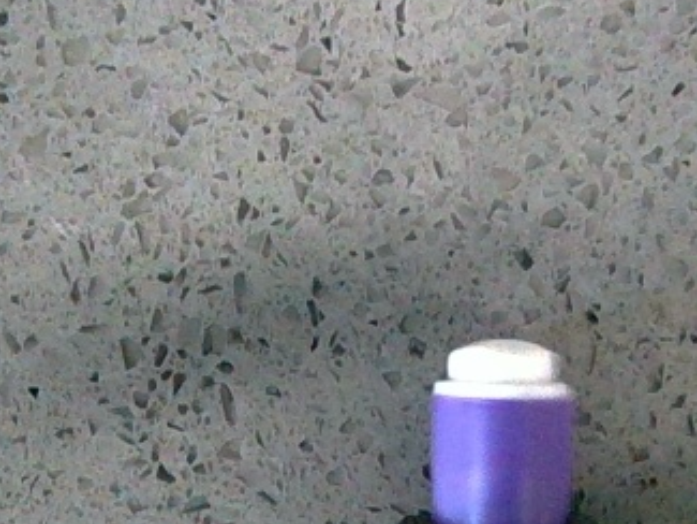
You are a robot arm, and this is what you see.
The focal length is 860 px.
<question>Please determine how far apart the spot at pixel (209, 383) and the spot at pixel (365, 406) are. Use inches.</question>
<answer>Around 0.8 in.</answer>
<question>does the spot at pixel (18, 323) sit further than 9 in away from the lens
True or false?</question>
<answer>False.</answer>
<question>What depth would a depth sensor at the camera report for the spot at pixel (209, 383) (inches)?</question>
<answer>4.2 in.</answer>
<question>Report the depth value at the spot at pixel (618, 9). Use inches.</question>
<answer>4.1 in from the camera.</answer>
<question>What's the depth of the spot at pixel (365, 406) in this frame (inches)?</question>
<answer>About 4.1 in from the camera.</answer>
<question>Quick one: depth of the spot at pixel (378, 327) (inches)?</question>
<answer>The camera is 4.1 in from the spot at pixel (378, 327).</answer>
